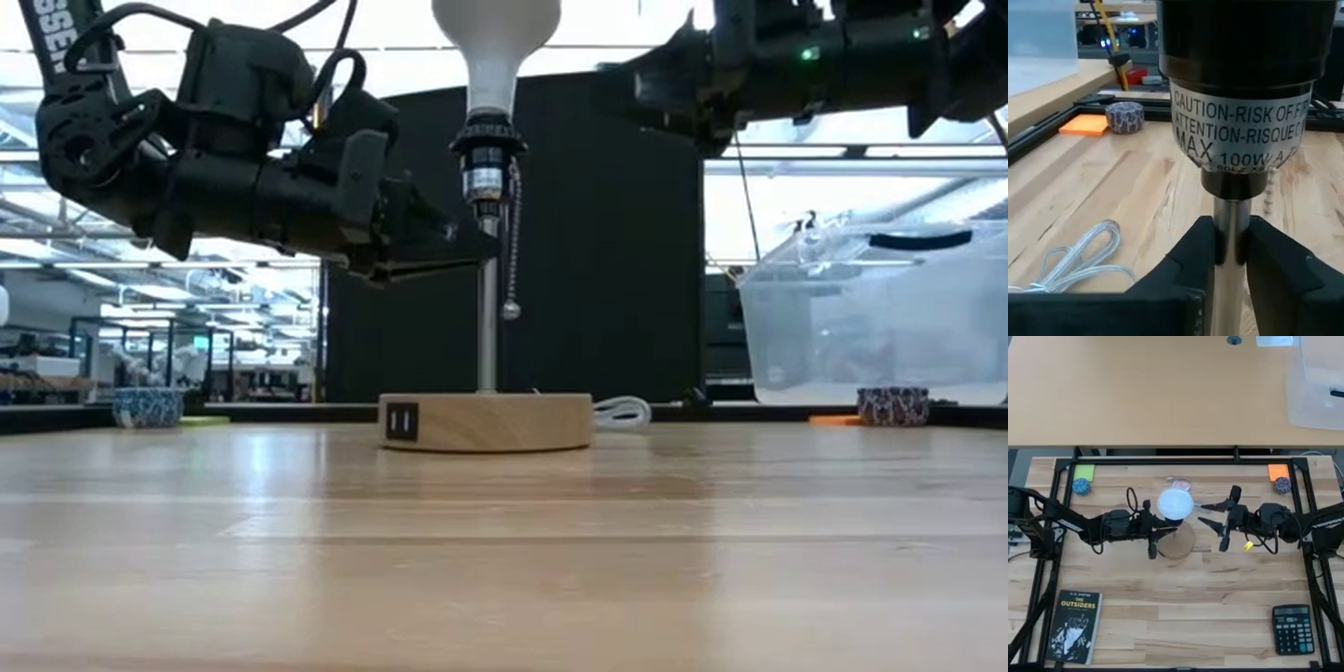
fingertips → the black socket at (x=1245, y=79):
5.9 centimeters.
